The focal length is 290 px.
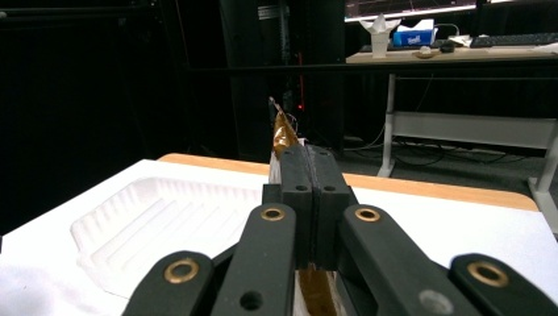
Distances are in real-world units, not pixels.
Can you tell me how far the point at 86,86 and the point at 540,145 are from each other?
2169 mm

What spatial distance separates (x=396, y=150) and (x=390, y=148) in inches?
16.10

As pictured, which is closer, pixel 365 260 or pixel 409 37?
pixel 365 260

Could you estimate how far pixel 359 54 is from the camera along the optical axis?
4.398 ft

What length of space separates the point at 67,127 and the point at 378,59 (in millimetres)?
1291

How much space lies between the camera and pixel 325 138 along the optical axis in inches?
78.78

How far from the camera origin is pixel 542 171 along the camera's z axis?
1412 millimetres

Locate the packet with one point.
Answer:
(283,134)

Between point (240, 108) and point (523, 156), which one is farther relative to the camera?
point (523, 156)

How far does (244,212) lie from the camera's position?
39.2cm

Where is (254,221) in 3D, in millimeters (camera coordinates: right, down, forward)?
(-6, 16, 70)

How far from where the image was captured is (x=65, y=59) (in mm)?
1125

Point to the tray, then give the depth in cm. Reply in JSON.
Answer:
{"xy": [165, 223], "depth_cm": 39.7}

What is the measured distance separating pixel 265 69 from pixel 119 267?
1.097 m

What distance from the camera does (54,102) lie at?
1110 millimetres

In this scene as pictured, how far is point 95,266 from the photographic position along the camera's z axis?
0.327 meters

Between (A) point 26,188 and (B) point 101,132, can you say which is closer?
(A) point 26,188

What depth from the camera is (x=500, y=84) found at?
1631 millimetres

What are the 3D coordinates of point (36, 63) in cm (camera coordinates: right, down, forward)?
(-89.1, -34.5, 104.5)
